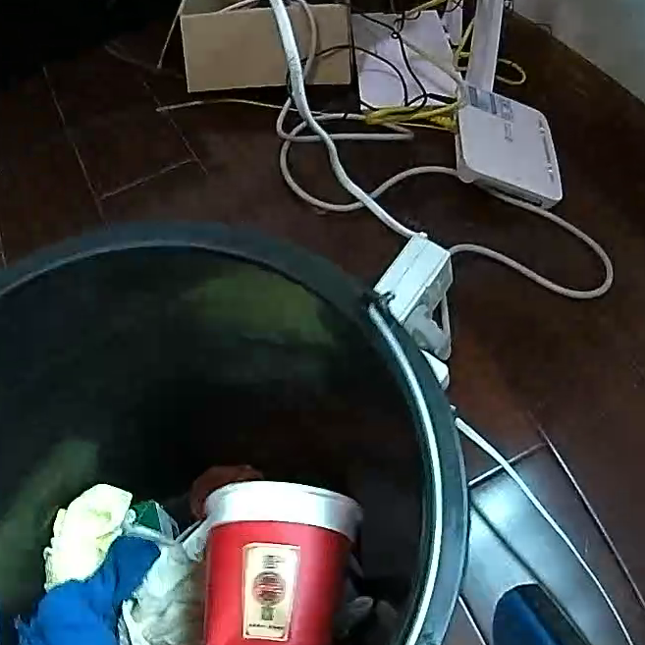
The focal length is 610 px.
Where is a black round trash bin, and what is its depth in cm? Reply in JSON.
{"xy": [136, 357], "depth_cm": 31.4}
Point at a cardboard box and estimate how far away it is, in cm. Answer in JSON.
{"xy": [229, 51], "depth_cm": 60.7}
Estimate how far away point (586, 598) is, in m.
0.374
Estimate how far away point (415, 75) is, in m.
0.599
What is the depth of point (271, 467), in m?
0.393
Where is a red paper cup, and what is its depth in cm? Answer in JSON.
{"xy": [278, 548], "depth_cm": 24.8}
